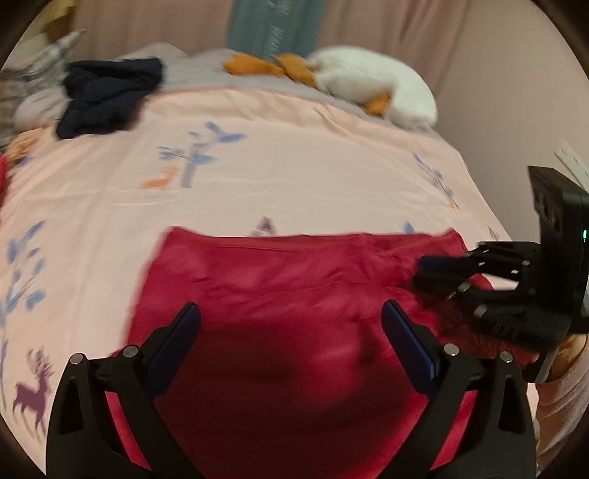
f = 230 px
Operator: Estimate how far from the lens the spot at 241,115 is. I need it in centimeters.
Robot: about 45.2 cm
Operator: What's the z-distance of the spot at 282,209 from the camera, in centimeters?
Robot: about 30.1 cm
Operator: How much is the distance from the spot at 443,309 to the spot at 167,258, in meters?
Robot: about 0.218 m
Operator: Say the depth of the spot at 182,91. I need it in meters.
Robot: about 0.400 m
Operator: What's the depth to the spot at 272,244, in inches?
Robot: about 7.0 in
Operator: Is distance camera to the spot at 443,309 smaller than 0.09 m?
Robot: no
